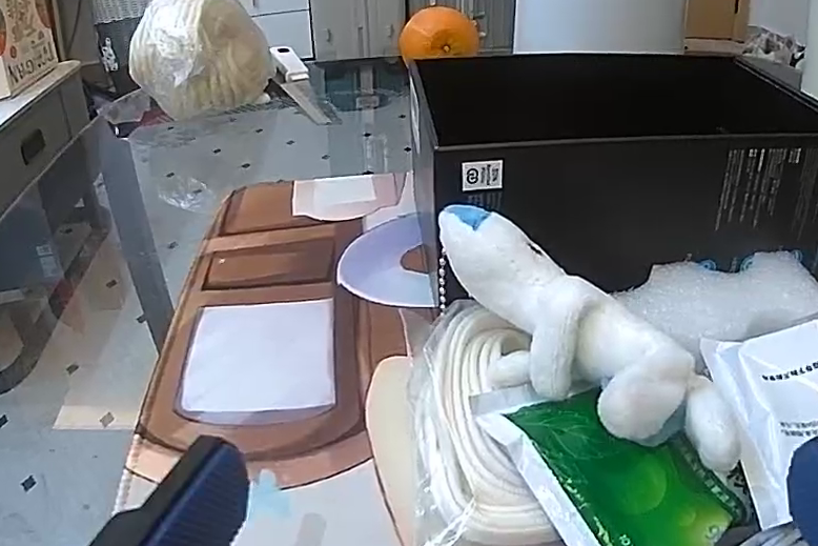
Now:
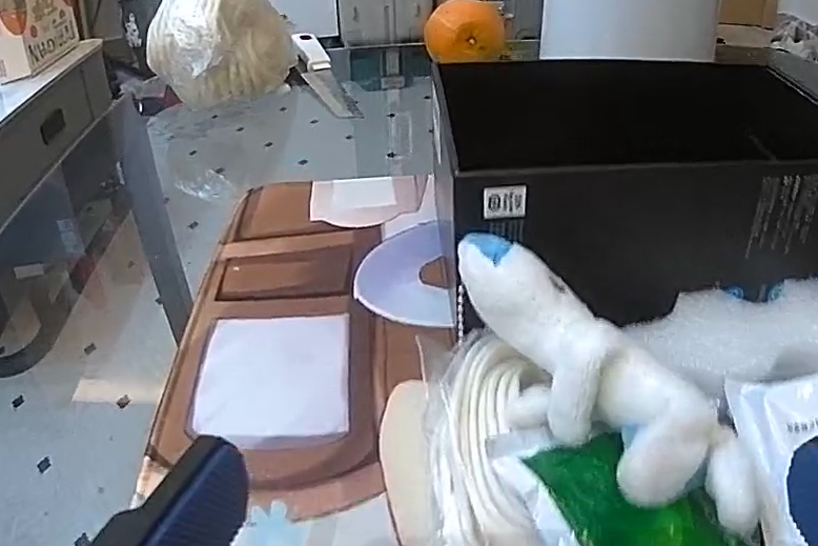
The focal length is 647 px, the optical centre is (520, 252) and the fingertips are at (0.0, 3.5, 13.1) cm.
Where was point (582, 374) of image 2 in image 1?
[560, 328]
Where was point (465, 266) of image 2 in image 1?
[446, 235]
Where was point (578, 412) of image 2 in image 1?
[558, 366]
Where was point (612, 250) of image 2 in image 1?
[586, 222]
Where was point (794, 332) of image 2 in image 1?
[766, 301]
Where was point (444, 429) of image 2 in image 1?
[428, 393]
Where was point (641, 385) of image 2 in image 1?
[618, 335]
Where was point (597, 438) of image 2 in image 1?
[578, 394]
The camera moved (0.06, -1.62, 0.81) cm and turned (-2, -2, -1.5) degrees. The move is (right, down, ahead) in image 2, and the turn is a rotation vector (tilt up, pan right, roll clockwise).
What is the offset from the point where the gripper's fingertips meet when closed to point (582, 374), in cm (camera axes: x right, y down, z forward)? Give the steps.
In image 1: (560, 328)
Lens distortion: small
With the camera's turn undone = (560, 328) rotated by (2, 2, 1.5) degrees = (581, 307)
Disparity in y = 307 - 374 = -67 px
Pixels from centre = 307 - 252 = 55 px
Depth = (focal length * move down - pixels from centre * move ahead) / disparity = (647 * (-1.62) - 55 * 0.81) / (-67) = (-1048.14 - 44.55) / (-67) = -1092.69 / (-67) = 16.3 cm
Right of the camera = (x - centre x) * depth / focal length = (582 - 520) * 16.3 / 647 = 1.6 cm
Down from the camera = (y - centre y) * depth / focal length = (374 - 252) * 16.3 / 647 = 3.1 cm
From the fingertips = (right, down, depth) - fingertips = (1.6, 3.1, 16.3) - (0.0, 3.5, 13.1) = (1.6, -0.4, 3.2) cm
Between the fingers? no
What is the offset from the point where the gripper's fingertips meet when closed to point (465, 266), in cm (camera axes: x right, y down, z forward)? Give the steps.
In image 1: (446, 235)
Lens distortion: small
With the camera's turn undone = (446, 235) rotated by (2, 2, 1.5) degrees = (469, 211)
Disparity in y = 211 - 266 = -55 px
Pixels from centre = 211 - 252 = -41 px
Depth = (focal length * move down - pixels from centre * move ahead) / disparity = (647 * (-1.62) - (-41) * 0.81) / (-55) = (-1048.14 - (-33.21)) / (-55) = -1014.93 / (-55) = 18.5 cm
Right of the camera = (x - centre x) * depth / focal length = (465 - 520) * 18.5 / 647 = -1.6 cm
Down from the camera = (y - centre y) * depth / focal length = (266 - 252) * 18.5 / 647 = 0.4 cm
From the fingertips = (right, down, depth) - fingertips = (-1.6, 0.4, 18.5) - (0.0, 3.5, 13.1) = (-1.6, -3.1, 5.4) cm
Between the fingers? no
